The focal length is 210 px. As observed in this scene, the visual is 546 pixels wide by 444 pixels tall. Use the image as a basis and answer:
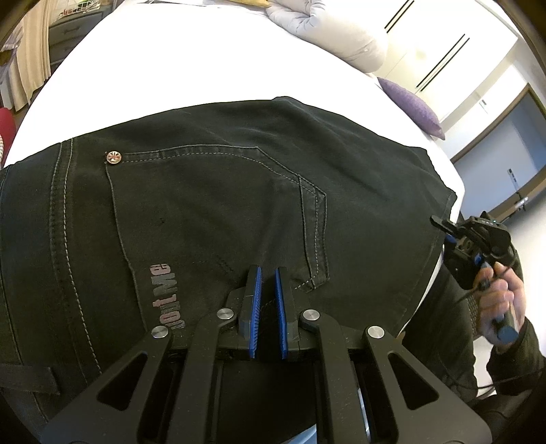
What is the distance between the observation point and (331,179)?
189 mm

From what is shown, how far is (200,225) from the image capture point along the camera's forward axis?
12.6 cm

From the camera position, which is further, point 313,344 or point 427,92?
point 427,92

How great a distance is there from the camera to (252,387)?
0.09m

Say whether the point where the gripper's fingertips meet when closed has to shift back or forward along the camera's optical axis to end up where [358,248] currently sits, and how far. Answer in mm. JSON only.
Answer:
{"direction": "forward", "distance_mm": 37}

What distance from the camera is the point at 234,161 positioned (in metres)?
0.16

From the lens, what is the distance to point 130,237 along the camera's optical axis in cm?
10.8

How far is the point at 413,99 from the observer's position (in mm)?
771

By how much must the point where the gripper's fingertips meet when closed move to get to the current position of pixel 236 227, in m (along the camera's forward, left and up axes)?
(0.004, 0.020, 0.032)

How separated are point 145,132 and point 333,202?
170 millimetres

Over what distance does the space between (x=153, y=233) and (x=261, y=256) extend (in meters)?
0.07

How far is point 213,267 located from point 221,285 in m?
0.01

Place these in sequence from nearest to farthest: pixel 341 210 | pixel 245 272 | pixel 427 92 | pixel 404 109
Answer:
pixel 245 272 → pixel 341 210 → pixel 404 109 → pixel 427 92

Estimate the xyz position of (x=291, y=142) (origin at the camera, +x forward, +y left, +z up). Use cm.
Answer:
(19.1, -2.2, 7.6)

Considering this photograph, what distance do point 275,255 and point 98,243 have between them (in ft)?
0.37

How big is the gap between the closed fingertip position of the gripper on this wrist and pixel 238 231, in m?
0.04

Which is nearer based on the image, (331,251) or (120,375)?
(120,375)

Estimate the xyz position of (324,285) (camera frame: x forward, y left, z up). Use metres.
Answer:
(0.141, -0.039, -0.044)

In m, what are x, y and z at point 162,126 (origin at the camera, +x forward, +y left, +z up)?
(0.145, 0.087, 0.079)

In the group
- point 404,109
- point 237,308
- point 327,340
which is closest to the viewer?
point 327,340

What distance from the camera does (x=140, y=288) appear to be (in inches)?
3.80

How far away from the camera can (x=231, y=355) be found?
65 millimetres

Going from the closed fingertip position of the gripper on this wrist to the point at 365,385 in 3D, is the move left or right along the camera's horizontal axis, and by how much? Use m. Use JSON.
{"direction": "right", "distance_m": 0.033}

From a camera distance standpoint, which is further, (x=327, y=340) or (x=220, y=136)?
(x=220, y=136)

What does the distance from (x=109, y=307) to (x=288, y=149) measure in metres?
0.18

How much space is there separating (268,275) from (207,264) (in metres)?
0.04

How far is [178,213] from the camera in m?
0.12
